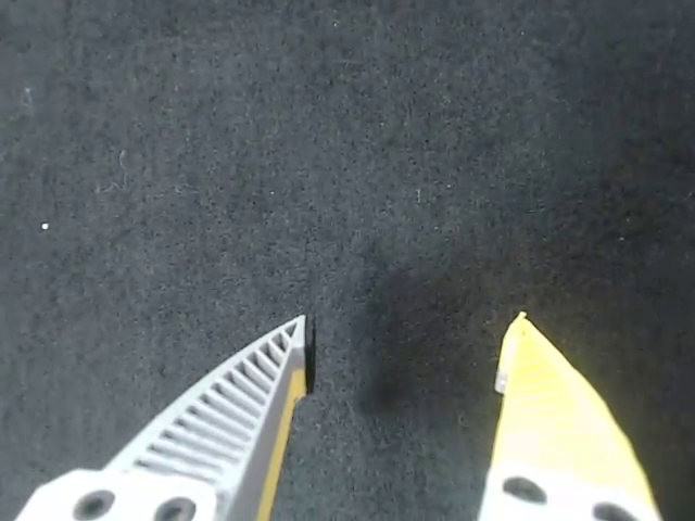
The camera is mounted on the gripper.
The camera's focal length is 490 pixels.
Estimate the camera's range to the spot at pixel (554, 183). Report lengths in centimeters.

Maybe 14 centimeters.

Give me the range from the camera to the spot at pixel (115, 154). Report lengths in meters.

Estimated at 0.17 meters.

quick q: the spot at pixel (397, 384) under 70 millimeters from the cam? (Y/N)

N

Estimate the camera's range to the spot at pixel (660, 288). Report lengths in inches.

Its depth is about 5 inches.

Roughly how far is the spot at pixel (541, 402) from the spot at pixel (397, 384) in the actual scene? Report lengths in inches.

roughly 2 inches

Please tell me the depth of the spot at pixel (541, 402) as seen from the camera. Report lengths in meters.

The camera is 0.09 meters from the spot at pixel (541, 402).

